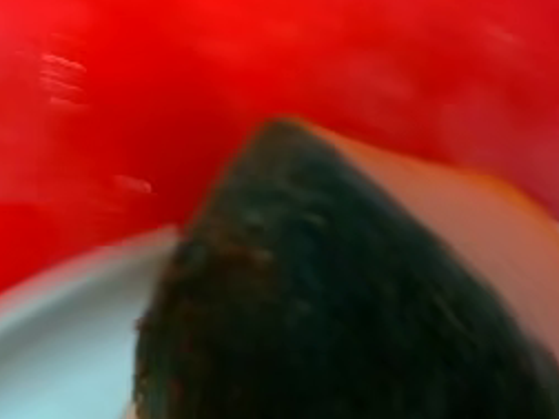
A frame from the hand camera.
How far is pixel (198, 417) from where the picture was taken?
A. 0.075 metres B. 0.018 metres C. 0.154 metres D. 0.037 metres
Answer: A
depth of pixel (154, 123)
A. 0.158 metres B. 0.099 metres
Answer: B
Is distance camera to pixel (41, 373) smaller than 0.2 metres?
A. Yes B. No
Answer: A
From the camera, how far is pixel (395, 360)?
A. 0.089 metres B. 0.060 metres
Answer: A
